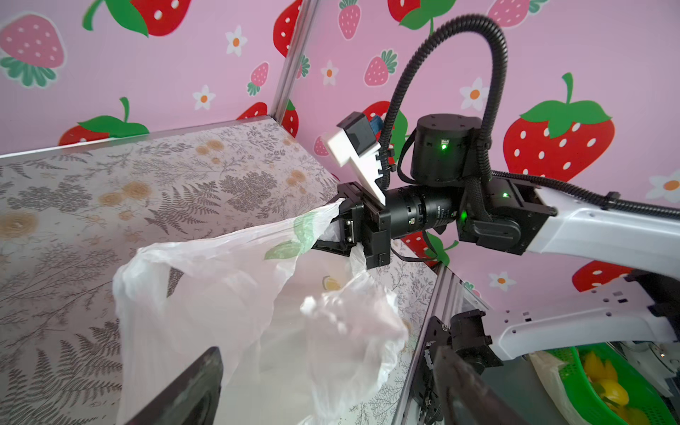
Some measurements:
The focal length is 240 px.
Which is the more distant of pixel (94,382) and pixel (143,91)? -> Probably pixel (143,91).
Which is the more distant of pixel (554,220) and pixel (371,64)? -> Probably pixel (371,64).
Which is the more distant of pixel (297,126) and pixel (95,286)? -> Probably pixel (297,126).
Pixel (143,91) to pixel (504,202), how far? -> They're about 65.6 cm apart.
